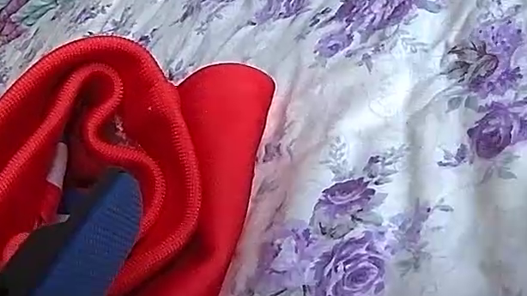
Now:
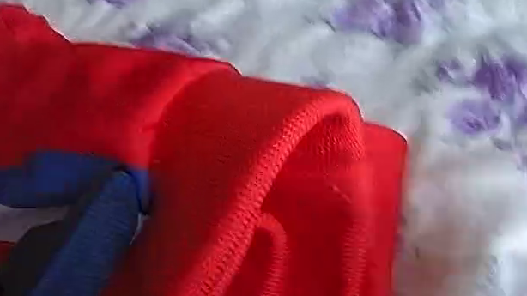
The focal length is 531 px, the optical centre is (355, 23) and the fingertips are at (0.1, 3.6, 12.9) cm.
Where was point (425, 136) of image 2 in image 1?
[299, 70]
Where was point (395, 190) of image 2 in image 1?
[264, 111]
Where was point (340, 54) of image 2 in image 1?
[254, 40]
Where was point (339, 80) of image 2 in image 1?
[252, 59]
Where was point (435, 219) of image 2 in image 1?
[303, 125]
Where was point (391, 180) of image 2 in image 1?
[254, 104]
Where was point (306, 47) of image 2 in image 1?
[233, 46]
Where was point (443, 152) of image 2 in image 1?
[311, 75]
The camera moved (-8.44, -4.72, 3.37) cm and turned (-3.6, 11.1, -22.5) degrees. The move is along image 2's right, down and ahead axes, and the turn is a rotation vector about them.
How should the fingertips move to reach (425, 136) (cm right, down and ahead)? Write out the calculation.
Match in image 1: (299, 70)
Lens distortion: small
With the camera's turn undone = (299, 70) rotated by (3.6, -11.1, 22.5) degrees = (186, -8)
Disparity in x = 186 − 425 = -239 px
Pixels from centre = 186 − 355 = -169 px
Depth = (focal length × move right − pixels from centre × move ahead) / disparity = (531 × (-8.44) − (-169) × 3.37) / (-239) = (-4481.64 − (-569.53)) / (-239) = -3912.11 / (-239) = 16.4 cm
Right of the camera = (x − centre x) × depth / focal length = (425 − 355) × 16.4 / 531 = 2.2 cm
Down from the camera = (y − centre y) × depth / focal length = (136 − 23) × 16.4 / 531 = 3.5 cm
From the fingertips = (right, down, depth) − fingertips = (2.2, 3.5, 16.4) − (0.1, 3.6, 12.9) = (2.1, -0.1, 3.5) cm
Between the fingers? no
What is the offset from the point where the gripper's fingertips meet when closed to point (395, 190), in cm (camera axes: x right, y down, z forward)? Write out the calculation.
Match in image 1: (264, 111)
Lens distortion: small
With the camera's turn undone = (264, 111) rotated by (3.6, -11.1, 22.5) degrees = (134, 18)
Disparity in x = 134 − 395 = -261 px
Pixels from centre = 134 − 355 = -221 px
Depth = (focal length × move right − pixels from centre × move ahead) / disparity = (531 × (-8.44) − (-221) × 3.37) / (-261) = (-4481.64 − (-744.77)) / (-261) = -3736.87 / (-261) = 14.3 cm
Right of the camera ≈ 1.1 cm
Down from the camera ≈ 4.7 cm
From the fingertips = (right, down, depth) − fingertips = (1.1, 4.7, 14.3) − (0.1, 3.6, 12.9) = (1.0, 1.1, 1.4) cm
Between the fingers? maybe
